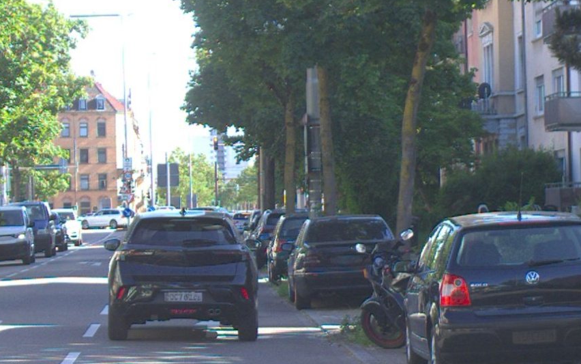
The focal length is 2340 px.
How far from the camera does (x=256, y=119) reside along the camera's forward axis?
70386mm

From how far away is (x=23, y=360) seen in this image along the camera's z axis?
2321cm

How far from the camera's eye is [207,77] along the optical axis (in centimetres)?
7106

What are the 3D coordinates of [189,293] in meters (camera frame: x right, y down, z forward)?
(-1.15, 1.25, 26.45)

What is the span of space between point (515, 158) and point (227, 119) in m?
11.4

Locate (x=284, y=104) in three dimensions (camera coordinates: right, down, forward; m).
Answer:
(-0.18, -2.22, 67.24)

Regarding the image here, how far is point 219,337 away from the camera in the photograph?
27.5 meters

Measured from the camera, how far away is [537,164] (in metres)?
77.3

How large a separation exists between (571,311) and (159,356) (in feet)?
21.3

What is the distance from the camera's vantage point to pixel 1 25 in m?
52.9

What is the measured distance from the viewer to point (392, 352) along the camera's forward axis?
2486 cm

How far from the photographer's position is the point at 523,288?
62.4 ft

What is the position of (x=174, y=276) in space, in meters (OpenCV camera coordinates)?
(-1.32, 1.07, 26.56)

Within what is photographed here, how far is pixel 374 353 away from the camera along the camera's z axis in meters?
24.9
